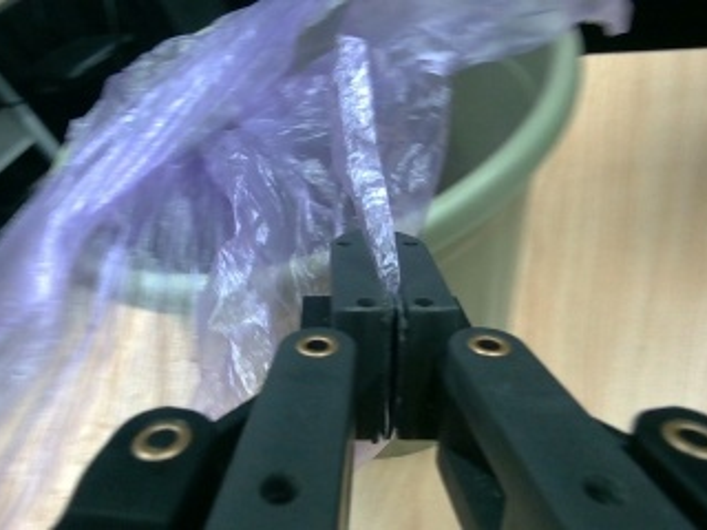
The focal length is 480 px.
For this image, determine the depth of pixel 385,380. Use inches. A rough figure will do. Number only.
3
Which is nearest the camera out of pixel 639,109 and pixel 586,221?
pixel 586,221
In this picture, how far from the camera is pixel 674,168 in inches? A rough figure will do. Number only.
15
